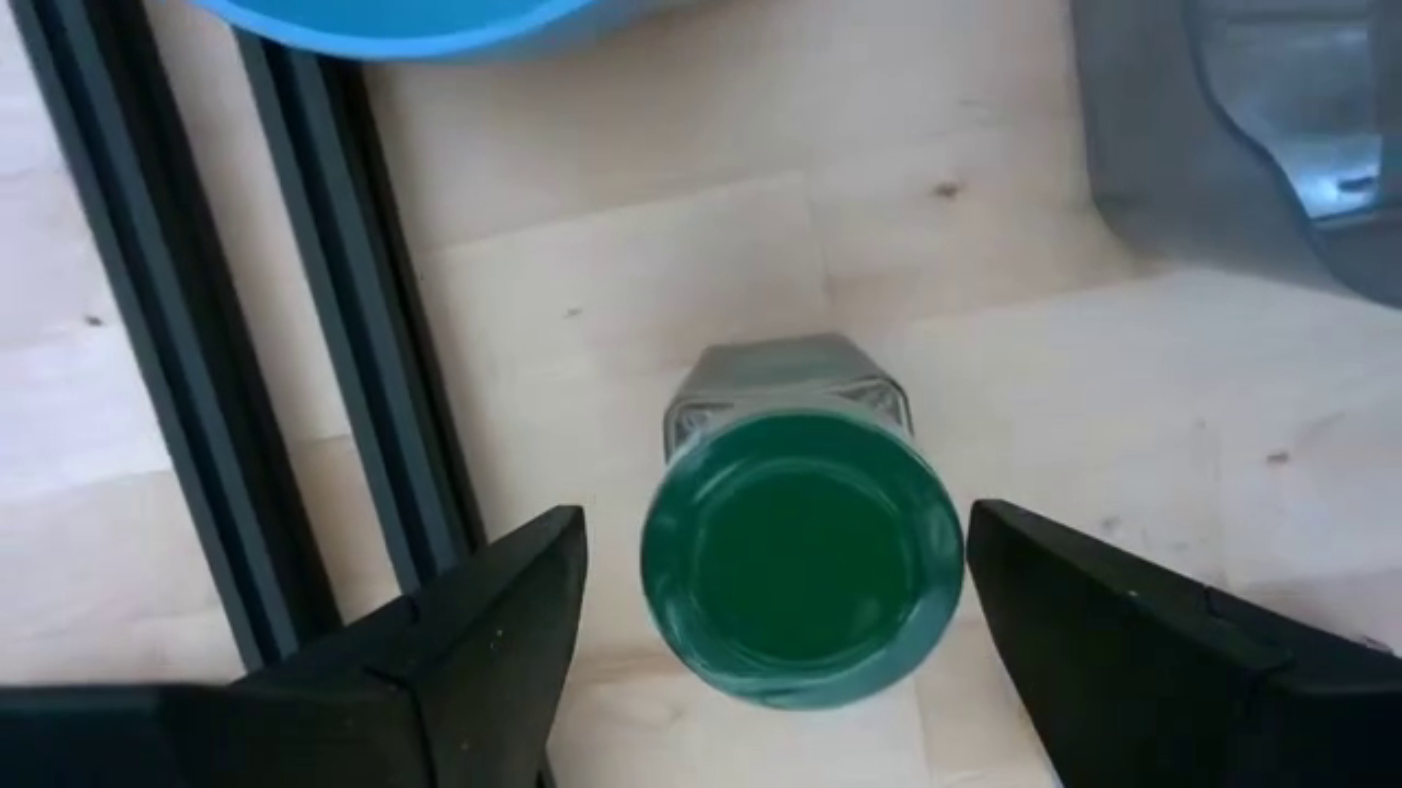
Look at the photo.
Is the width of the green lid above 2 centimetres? yes
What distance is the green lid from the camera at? approximately 8.9 centimetres
